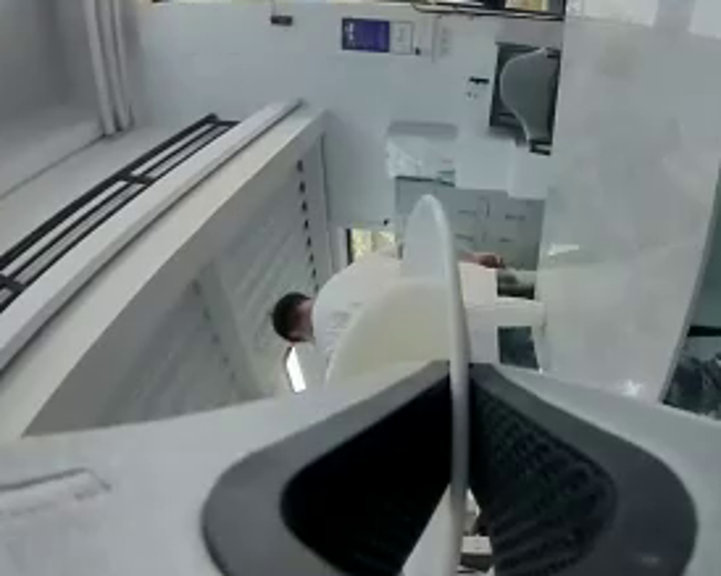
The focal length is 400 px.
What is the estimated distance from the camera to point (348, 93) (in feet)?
11.86

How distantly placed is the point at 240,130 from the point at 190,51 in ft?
5.18

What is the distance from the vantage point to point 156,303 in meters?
2.08

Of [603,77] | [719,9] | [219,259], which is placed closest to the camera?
[719,9]

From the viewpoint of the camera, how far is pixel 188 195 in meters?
2.56

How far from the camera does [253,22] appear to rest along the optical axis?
11.133 ft

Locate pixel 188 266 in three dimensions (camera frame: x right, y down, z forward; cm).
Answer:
(-97.2, -8.9, 228.9)

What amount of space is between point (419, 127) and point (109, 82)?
3523mm

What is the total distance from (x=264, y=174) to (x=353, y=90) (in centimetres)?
139.5

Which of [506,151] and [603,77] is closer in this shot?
[603,77]

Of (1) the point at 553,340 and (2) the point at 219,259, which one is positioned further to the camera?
(2) the point at 219,259

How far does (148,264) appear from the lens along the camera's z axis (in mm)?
2077

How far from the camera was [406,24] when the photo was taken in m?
3.01

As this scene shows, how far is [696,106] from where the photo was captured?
0.936 feet

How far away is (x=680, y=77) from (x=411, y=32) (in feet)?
11.17

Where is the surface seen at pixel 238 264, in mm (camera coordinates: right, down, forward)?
(-1014, -173, 3397)

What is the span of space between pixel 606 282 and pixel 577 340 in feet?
0.54

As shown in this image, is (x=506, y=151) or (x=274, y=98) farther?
(x=274, y=98)

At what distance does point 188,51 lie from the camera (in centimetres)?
379.3

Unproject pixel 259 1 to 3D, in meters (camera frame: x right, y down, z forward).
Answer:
(-1.130, -2.650, 3.247)

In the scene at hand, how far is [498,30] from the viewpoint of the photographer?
2796 mm

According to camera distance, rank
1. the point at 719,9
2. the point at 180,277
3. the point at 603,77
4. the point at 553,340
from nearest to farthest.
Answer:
the point at 719,9 → the point at 603,77 → the point at 553,340 → the point at 180,277

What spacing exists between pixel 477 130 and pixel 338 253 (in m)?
2.50
